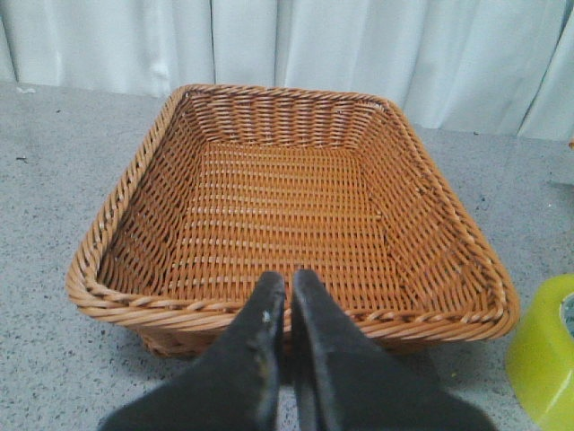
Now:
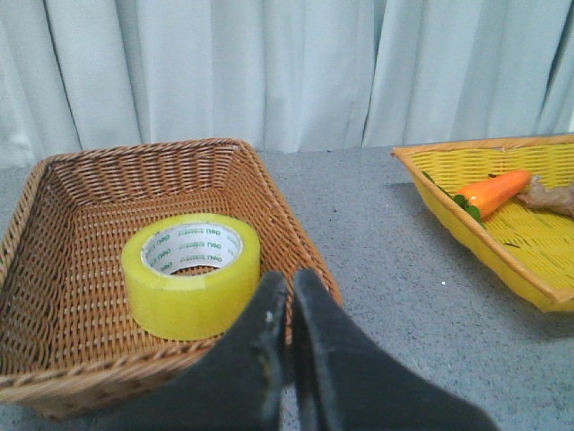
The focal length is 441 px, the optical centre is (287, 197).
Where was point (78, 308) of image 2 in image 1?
[196, 241]
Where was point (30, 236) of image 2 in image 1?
[161, 157]
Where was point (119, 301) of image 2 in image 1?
[238, 243]
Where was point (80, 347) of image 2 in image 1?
[194, 282]
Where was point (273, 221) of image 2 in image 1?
[420, 191]
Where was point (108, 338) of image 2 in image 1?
[224, 279]
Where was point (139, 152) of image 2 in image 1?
[275, 95]
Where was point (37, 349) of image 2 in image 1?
[152, 274]
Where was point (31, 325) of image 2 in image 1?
[150, 247]
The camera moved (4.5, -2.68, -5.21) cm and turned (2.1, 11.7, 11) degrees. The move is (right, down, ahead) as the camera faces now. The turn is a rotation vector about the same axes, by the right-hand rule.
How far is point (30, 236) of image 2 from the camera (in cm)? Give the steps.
In image 1: (161, 157)
Lens distortion: small
Without the rotation = (161, 157) rotated by (-2.1, -11.7, -11) degrees = (52, 206)
Parallax in y = 206 − 236 = -30 px
Pixels from centre = 206 − 197 = 9 px
Depth = (focal length × move down − pixels from centre × move ahead) / parallax = (441 × (-2.68) − 9 × (-5.21)) / (-30) = (-1181.88 − (-46.89)) / (-30) = -1134.99 / (-30) = 37.8 cm
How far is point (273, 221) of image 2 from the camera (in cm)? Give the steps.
In image 1: (420, 191)
Lens distortion: small
Without the rotation = (420, 191) rotated by (-2.1, -11.7, -11) degrees = (325, 191)
Parallax in x = 325 − 273 = 52 px
Pixels from centre = 325 − 287 = 38 px
Depth = (focal length × move right − pixels from centre × move ahead) / parallax = (441 × 4.5 − 38 × (-5.21)) / 52 = (1984.5 − (-197.98)) / 52 = 2182.48 / 52 = 42.0 cm
